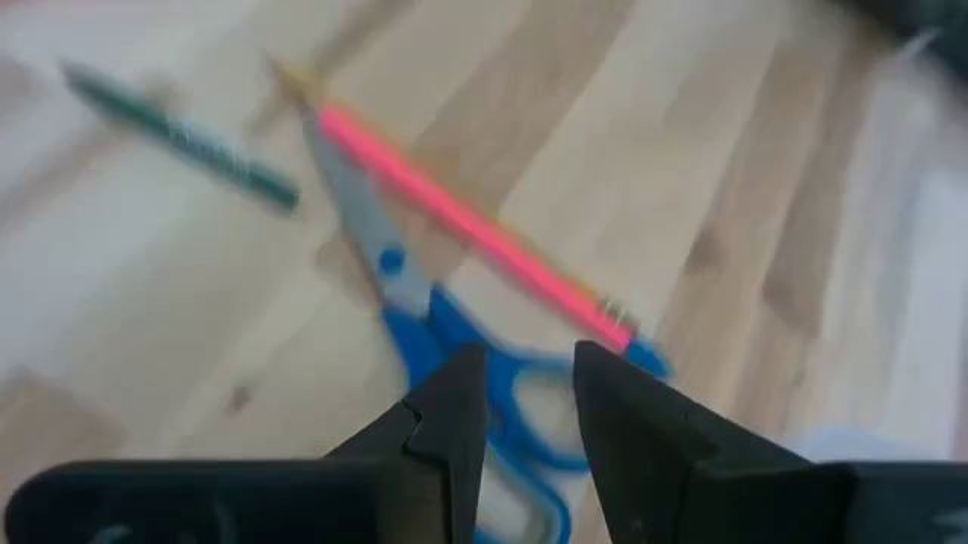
Question: To make the blue scissors near (431, 327)'s bounding box enclose the green pen near (115, 100) as well, do you extend it on the right or left side?
Answer: left

Question: Looking through the camera, which side of the green pen near (115, 100) does the blue scissors near (431, 327) sit on, left or right?
Answer: right

Question: If this image were a map with north pointing down, which of the green pen near (115, 100) or the pink pencil near (560, 292) would lie further north?
Answer: the pink pencil

Question: Suppose the photo is turned upside down. Does the green pen near (115, 100) end up nearer the top than the blue scissors near (431, 327)?
Answer: no

